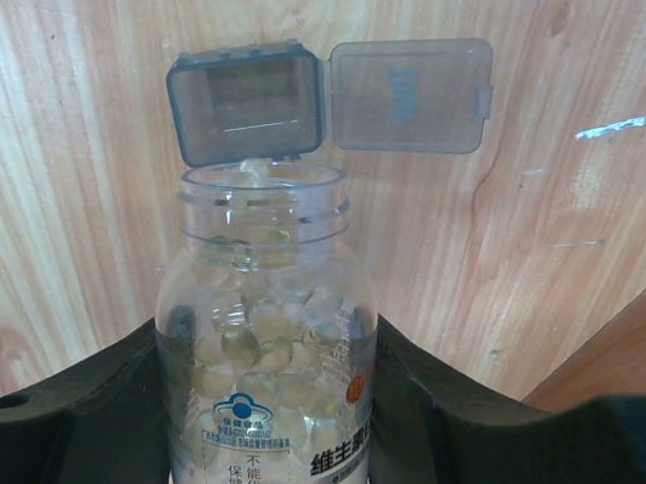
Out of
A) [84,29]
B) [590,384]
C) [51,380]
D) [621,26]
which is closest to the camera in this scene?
[51,380]

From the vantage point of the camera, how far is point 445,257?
0.190 metres

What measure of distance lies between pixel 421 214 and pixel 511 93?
0.050m

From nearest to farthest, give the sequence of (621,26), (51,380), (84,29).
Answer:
(51,380) → (84,29) → (621,26)

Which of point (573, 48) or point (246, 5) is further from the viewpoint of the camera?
point (573, 48)

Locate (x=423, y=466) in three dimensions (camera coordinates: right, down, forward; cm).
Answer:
(1.5, 3.4, 7.1)

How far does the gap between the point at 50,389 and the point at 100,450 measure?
0.014 metres

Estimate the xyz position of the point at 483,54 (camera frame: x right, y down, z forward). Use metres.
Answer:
(0.050, -0.058, 0.151)

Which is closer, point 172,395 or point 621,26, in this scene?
point 172,395

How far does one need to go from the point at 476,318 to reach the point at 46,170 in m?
0.177

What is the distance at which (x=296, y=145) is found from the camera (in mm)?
131

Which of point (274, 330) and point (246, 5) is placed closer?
point (274, 330)

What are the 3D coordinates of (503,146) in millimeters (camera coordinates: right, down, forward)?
(63, -33, 169)

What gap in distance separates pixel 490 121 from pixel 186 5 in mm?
103

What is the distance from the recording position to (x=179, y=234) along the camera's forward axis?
0.524 feet

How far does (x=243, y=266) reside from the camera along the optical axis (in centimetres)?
9.3

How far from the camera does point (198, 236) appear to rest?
9.7cm

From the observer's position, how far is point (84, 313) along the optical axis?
168mm

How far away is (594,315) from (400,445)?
182mm

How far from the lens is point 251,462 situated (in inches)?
3.61

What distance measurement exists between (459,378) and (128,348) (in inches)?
2.71

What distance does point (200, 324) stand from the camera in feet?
0.305

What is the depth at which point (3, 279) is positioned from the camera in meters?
0.154
